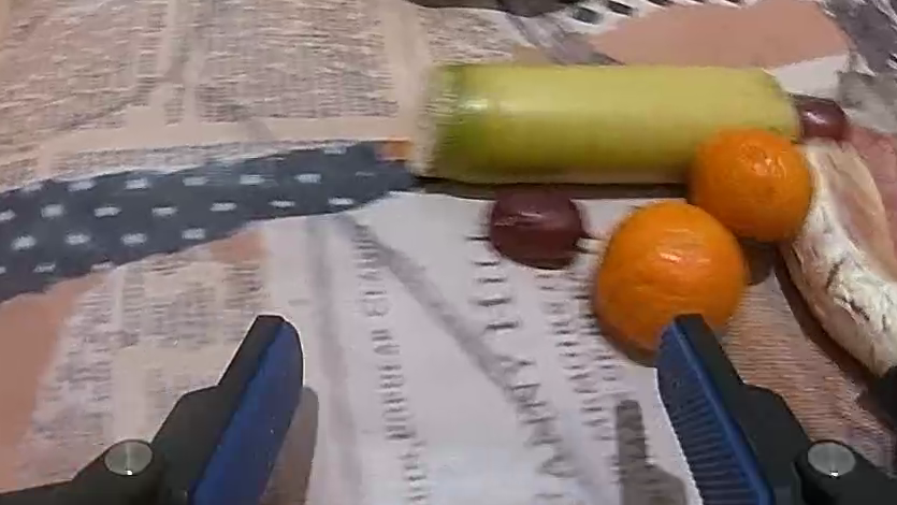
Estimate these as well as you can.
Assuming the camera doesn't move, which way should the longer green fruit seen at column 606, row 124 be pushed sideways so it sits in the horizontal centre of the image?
left
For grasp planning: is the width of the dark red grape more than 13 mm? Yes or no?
Yes.
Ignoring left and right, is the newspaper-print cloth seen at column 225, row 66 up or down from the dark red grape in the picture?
up
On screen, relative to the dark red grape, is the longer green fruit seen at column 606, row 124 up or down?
up
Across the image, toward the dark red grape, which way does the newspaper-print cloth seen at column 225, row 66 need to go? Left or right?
right
